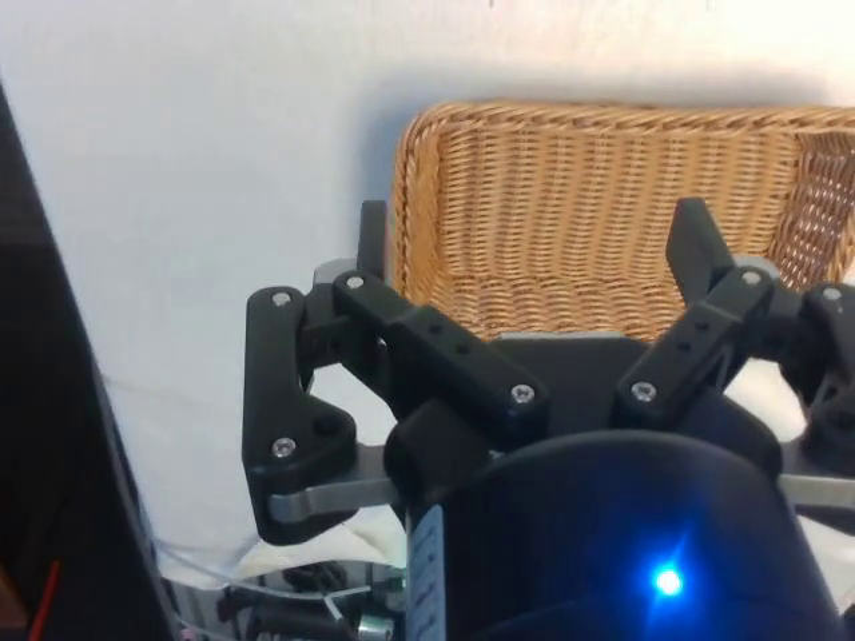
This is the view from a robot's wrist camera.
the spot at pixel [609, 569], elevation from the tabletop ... 419 millimetres
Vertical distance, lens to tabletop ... 475 millimetres
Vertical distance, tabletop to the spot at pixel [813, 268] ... 40 millimetres
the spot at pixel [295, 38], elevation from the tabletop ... 0 millimetres
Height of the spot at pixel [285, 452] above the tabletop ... 386 millimetres
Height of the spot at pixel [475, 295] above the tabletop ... 21 millimetres
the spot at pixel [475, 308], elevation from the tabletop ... 31 millimetres
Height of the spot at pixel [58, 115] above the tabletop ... 0 millimetres
